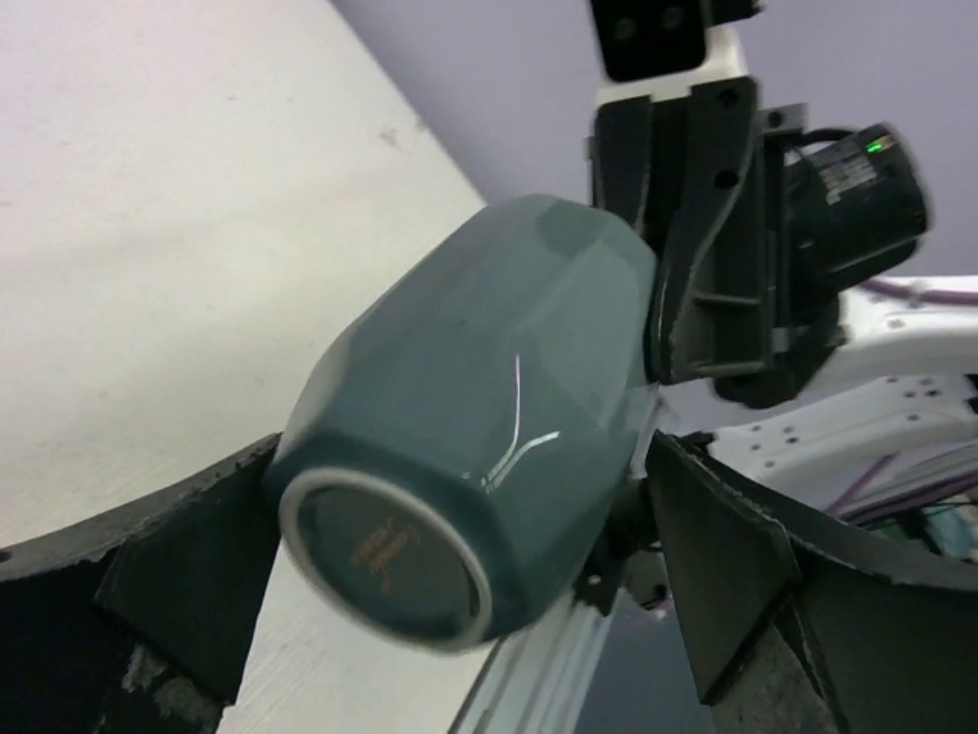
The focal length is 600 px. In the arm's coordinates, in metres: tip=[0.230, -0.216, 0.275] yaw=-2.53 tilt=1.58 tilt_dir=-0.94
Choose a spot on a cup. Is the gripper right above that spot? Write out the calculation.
Cup: at (489, 413)
Spot straight below the gripper: (130, 693)
Error right in the picture ≈ -0.024 m, ignoring height (the point only appears right of the landing spot because of the viewpoint)
Error up in the picture ≈ -0.016 m, ignoring height (the point only appears above the landing spot because of the viewpoint)
Picture right, in the arm's axes = (cos(yaw), sin(yaw)) = (cos(-2.53), sin(-2.53)) = (-0.819, -0.574)
Picture up, in the arm's axes = (-sin(yaw), cos(yaw)) = (0.574, -0.819)
Move = error right · picture right + error up · picture up = -0.024 · (-0.819, -0.574) + (-0.016) · (0.574, -0.819) = (0.010, 0.027) m
Goal = tip + move = (0.230, -0.216) + (0.010, 0.027) = (0.240, -0.189) m
Length of the move = √(0.010² + 0.027²) = 0.029 m
Lined up (within 0.02 m)? 0.029 ≥ 0.02, so no
